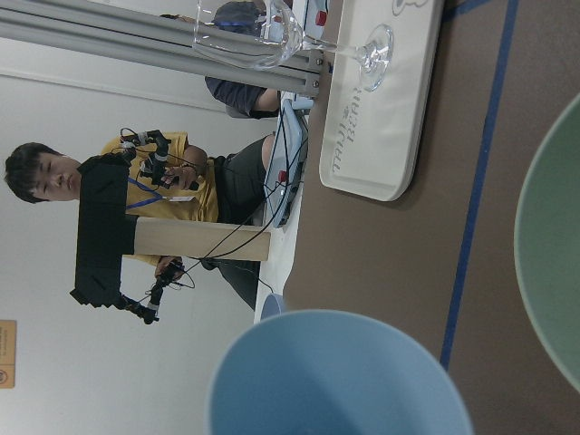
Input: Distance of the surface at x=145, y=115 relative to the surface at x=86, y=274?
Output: 136.8 cm
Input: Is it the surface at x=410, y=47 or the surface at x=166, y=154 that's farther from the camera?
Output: The surface at x=166, y=154
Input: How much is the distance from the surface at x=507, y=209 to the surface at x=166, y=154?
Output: 114.0 cm
